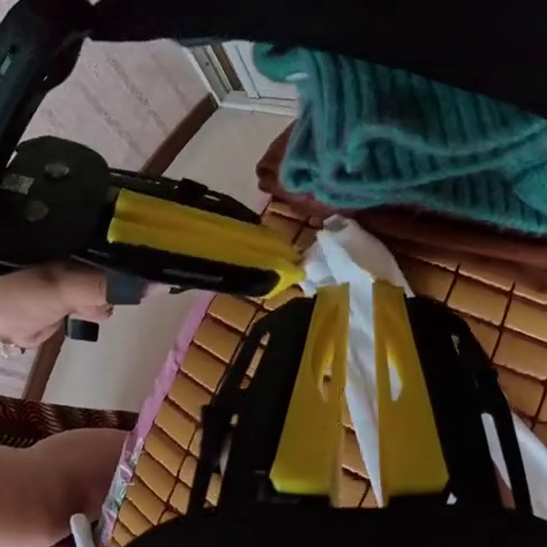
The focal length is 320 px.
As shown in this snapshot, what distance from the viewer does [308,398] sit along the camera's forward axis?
0.241 feet

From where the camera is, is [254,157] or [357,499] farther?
[254,157]

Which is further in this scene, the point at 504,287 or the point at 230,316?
the point at 230,316

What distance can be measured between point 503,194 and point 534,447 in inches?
5.14

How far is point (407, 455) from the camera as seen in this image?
0.056 m

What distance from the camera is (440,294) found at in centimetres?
17.1

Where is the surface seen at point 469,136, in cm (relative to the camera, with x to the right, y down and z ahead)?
(5.7, -4.3, 8.2)

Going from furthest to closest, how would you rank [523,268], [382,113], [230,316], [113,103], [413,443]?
[113,103] → [230,316] → [523,268] → [382,113] → [413,443]

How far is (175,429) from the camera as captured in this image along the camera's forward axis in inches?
8.09

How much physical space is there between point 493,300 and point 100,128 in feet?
3.238

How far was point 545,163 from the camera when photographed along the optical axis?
3.41 inches

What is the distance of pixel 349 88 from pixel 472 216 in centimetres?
6.8

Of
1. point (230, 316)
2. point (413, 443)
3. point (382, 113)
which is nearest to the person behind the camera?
point (413, 443)

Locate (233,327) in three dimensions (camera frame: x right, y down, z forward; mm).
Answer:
(-27, 35, 216)

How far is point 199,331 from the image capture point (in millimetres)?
226

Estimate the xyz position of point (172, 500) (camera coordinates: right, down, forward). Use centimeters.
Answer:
(-7.7, 14.8, 18.7)

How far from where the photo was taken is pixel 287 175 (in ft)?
0.396

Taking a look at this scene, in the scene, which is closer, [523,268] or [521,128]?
[521,128]

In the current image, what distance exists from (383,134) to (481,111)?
34 mm

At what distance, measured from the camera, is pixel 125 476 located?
0.214 m

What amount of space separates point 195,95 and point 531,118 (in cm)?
109.1

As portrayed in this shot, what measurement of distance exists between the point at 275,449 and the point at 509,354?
0.151m

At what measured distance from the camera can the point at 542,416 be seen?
122 mm
